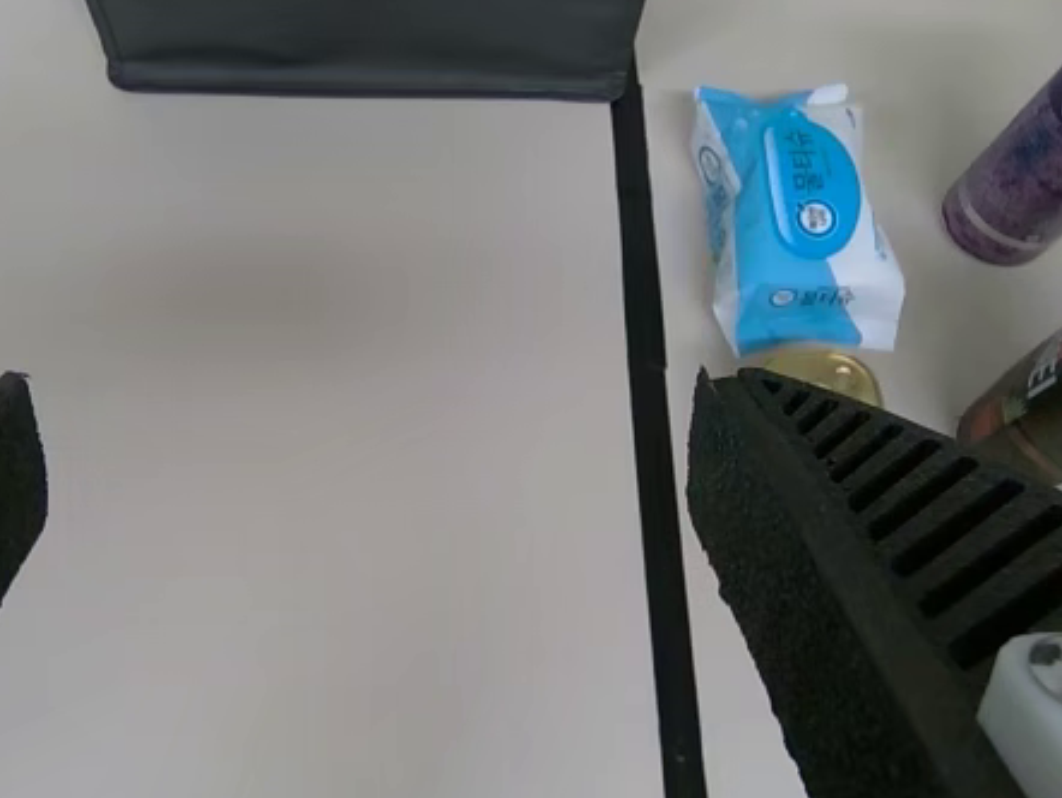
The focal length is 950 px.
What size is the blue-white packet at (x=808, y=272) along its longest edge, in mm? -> approximately 128 mm
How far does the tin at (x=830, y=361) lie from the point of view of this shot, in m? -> approximately 0.434 m
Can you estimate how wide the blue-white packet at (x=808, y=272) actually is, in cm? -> approximately 7.7 cm
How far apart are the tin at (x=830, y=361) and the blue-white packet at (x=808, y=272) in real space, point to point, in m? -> approximately 0.043 m
